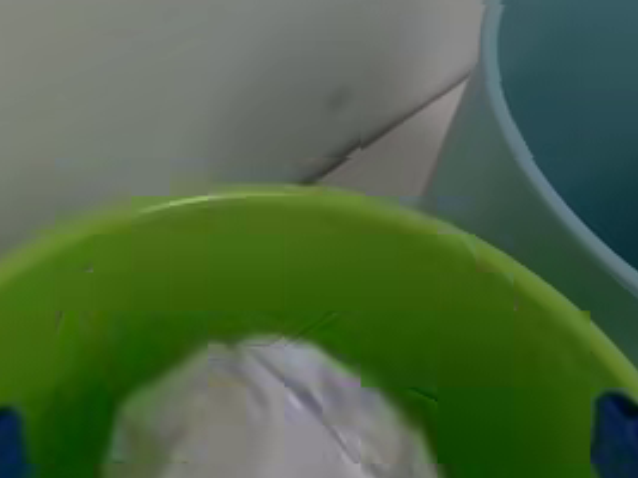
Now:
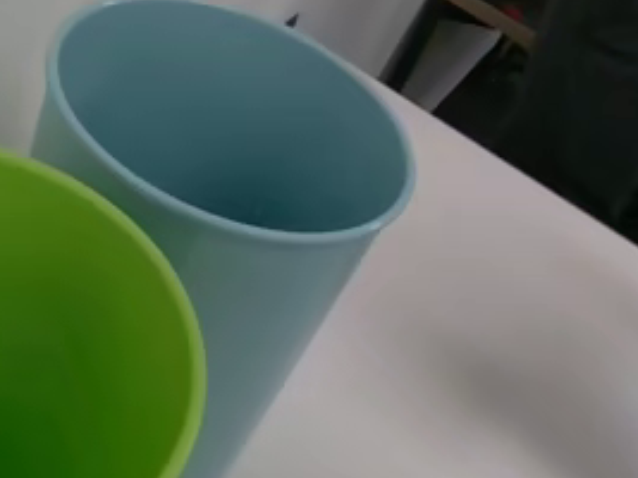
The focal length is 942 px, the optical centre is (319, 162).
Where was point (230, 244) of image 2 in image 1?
out of view
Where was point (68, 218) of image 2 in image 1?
[524, 327]
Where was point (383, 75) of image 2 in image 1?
out of view
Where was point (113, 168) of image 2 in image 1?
[596, 247]
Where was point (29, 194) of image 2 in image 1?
[468, 285]
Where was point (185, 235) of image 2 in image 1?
out of view
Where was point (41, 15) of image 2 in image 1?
out of view
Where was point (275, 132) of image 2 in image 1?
out of view
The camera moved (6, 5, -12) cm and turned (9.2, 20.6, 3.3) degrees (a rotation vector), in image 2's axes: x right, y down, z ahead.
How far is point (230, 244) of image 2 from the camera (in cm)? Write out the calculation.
In image 1: out of view, so can't triangulate
Depth ≈ 33.9 cm
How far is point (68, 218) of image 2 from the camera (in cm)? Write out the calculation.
In image 1: (524, 327)
Lens distortion: small
Without the rotation = (524, 327) rotated by (-9.2, -20.6, -3.3) degrees = (196, 484)
Shift in y = 484 - 218 = 266 px
Pixels from centre = 484 - 162 = 322 px
Depth = (focal length × move down - pixels from centre × move ahead) / shift = (942 × 5 - 322 × (-12)) / 266 = (4710 - (-3864)) / 266 = 8574 / 266 = 32.2 cm
